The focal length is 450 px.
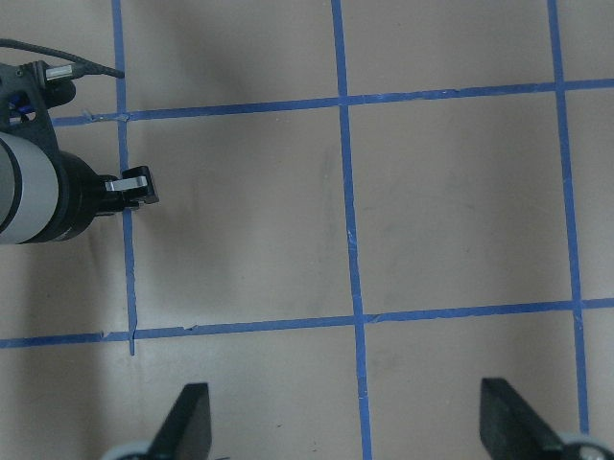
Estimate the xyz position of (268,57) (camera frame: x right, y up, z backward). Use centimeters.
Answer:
(-4.5, 18.8, -48.8)

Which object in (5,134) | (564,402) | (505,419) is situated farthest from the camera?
(564,402)

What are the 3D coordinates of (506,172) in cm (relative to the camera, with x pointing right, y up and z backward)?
(21.5, 6.2, -48.7)

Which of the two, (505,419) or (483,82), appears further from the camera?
(483,82)

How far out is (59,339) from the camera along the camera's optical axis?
489mm

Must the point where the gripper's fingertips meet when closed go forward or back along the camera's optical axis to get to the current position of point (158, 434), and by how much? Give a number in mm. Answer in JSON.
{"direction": "back", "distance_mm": 46}

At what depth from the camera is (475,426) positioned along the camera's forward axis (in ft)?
1.595

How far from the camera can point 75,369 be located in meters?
0.489

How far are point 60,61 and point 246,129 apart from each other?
219 mm

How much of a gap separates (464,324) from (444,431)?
119 millimetres

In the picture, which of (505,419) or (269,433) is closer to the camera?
(505,419)

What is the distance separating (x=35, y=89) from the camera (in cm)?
32.6

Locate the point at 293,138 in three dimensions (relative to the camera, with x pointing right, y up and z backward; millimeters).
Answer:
(-17, 100, -488)

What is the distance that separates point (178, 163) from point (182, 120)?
4.7 centimetres

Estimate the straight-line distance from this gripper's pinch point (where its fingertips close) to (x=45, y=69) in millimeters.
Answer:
326

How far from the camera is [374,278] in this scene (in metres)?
0.487

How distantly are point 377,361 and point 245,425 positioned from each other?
0.161 metres

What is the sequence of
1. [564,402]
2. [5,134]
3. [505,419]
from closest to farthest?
1. [505,419]
2. [5,134]
3. [564,402]

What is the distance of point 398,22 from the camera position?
48.7cm

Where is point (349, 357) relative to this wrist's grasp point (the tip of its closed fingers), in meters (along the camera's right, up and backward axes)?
(0.033, -0.082, -0.327)

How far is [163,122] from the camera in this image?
488mm

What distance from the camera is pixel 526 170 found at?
486 mm

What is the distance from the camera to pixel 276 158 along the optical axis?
48.8cm

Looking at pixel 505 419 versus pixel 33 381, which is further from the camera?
pixel 33 381

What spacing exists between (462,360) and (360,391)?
0.117 meters

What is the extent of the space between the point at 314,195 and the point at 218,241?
117 millimetres

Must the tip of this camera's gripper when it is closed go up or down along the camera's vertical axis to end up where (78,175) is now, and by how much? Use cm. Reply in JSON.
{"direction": "up", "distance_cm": 9.8}
